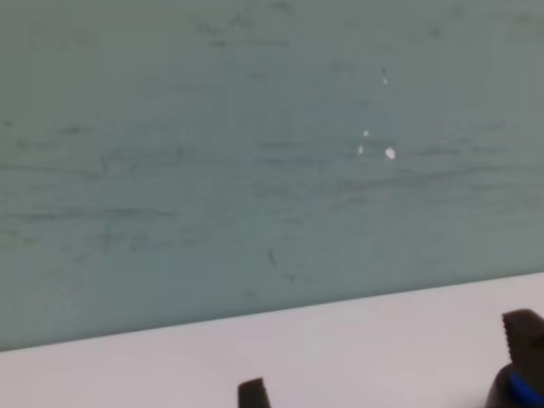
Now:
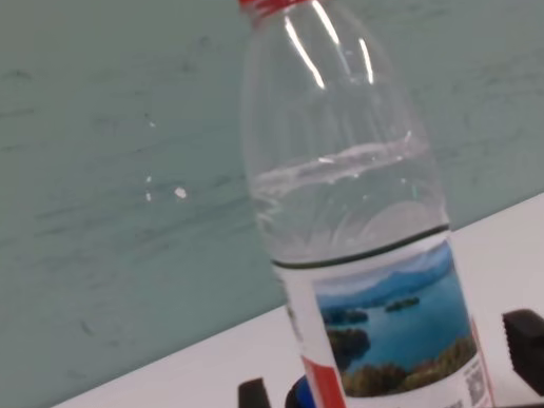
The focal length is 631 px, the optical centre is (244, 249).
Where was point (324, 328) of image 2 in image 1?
out of view
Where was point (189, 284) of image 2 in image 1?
[372, 242]
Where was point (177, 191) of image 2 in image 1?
[388, 151]
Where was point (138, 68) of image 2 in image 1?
[389, 22]
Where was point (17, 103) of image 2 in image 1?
[273, 34]
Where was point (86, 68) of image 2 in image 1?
[343, 13]
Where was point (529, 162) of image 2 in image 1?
out of view
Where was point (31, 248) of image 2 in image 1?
[246, 172]
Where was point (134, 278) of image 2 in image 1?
[325, 224]
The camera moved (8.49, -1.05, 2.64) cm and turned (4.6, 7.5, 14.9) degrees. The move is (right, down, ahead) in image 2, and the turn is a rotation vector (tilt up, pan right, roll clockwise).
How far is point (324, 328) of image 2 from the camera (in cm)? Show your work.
Match in image 1: out of view, so can't triangulate
Depth ≈ 20.2 cm
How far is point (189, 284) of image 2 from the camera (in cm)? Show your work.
Match in image 1: (372, 242)
Lens distortion: small
Corrected for the turn = (372, 242) rotated by (-4.6, -7.5, -14.9) degrees = (289, 270)
Shift in x = 289 - 189 = 100 px
Pixels from centre = 289 - 244 = 45 px
Depth = (focal length × move right - pixels from centre × move ahead) / shift = (631 × 8.49 - 45 × 2.64) / 100 = (5357.19 - 118.8) / 100 = 5238.39 / 100 = 52.4 cm
